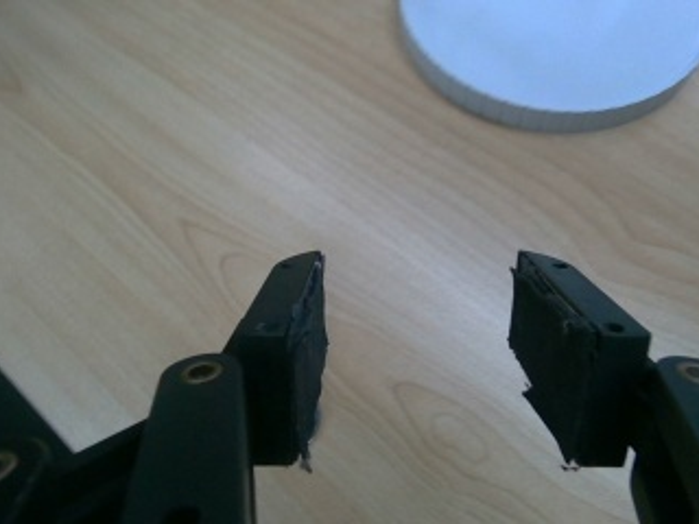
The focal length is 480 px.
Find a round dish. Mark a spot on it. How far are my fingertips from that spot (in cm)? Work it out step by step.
Where the fingertips would meet: pixel (416, 289), depth ≈ 11.2 cm
Round dish: pixel (555, 51), depth ≈ 24.4 cm
Forward = object depth − fingertip depth = 24.4 − 11.2 = 13.2 cm
Right of the fingertips ≈ 8.2 cm
Down from the fingertips ≈ -11.5 cm
Straight-line distance = √(forward² + right² + down²) = √(13.2² + 8.2² + (-11.5)²) = 19.3 cm
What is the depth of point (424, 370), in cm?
19.9
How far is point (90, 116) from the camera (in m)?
0.260
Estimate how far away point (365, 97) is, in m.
0.255
